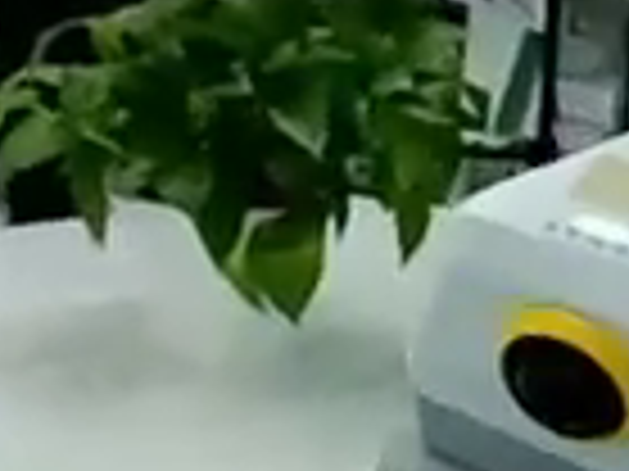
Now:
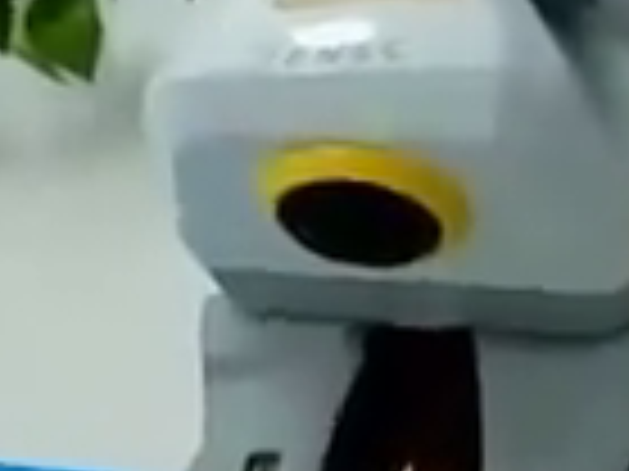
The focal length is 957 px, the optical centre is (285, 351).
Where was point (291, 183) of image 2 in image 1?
moved
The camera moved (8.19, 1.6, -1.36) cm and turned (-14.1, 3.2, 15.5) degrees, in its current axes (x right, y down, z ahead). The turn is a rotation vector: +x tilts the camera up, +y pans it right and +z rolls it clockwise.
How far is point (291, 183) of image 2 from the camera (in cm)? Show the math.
In image 1: it moved, so can't triangulate
Depth: about 12.1 cm
